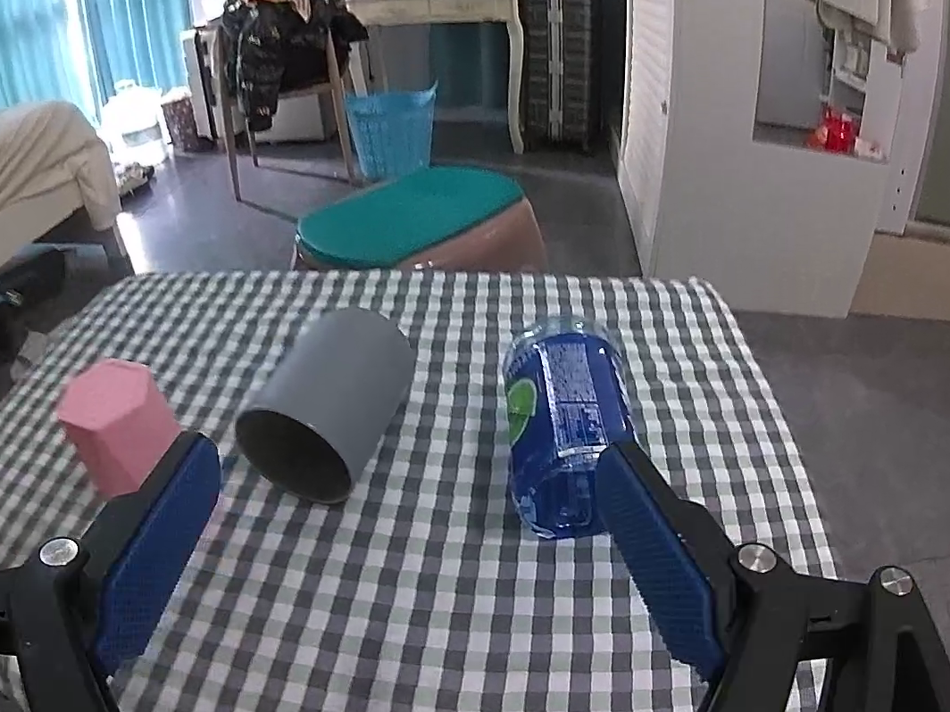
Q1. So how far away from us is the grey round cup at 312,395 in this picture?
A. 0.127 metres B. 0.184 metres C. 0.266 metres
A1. C

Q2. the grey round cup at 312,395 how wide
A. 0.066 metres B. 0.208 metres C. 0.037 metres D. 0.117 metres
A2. A

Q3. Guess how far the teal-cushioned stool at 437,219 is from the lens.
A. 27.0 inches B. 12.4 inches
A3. A

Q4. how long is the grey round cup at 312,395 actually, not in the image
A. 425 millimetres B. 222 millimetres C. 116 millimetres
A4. C

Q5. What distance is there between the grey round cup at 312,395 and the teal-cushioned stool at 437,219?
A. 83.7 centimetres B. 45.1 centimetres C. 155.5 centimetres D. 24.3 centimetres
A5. B

